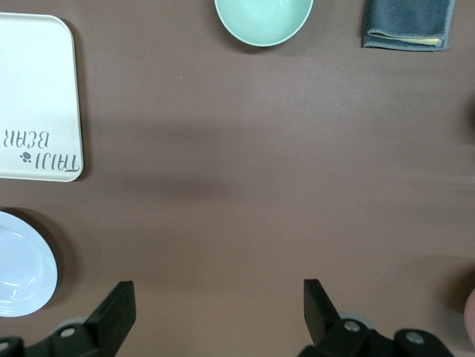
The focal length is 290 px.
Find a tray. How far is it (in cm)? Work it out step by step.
Location: (40, 124)
Endpoints: (41, 15), (41, 179)
Apparent size = 179 - 15 = 164 px
Physical size ≈ 26.8 cm
Distance from the camera = focal length × physical size / apparent size = 290 × 26.8 / 164 = 47.4 cm
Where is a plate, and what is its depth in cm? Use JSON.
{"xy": [28, 271], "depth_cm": 54.9}
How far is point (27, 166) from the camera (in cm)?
50.8
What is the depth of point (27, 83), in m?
0.473
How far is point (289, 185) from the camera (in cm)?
49.4
